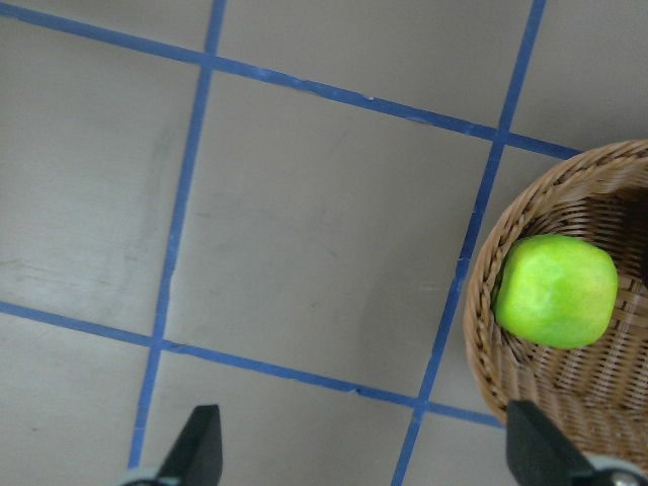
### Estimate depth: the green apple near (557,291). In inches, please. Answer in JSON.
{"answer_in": 12.5}

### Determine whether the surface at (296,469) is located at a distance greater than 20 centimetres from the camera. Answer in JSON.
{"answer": true}

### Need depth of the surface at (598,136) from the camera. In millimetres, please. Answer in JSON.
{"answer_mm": 370}

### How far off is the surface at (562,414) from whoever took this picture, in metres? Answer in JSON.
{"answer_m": 0.380}

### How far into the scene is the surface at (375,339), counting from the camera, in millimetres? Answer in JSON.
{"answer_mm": 404}

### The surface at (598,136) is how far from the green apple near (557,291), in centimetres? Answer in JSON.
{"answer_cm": 14.1}

